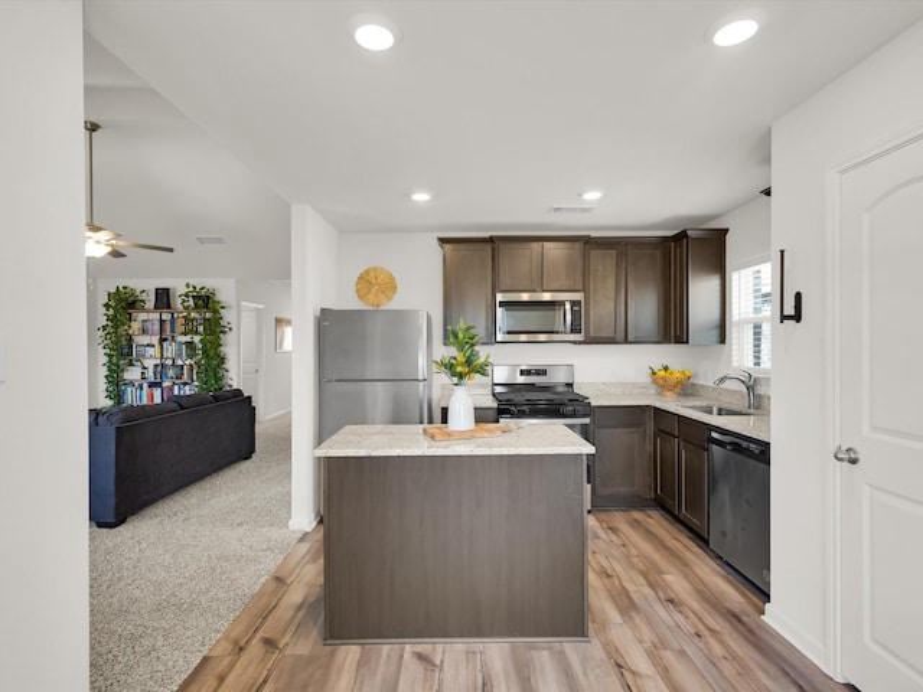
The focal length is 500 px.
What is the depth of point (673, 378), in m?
4.273
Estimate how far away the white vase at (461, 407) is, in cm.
239.8
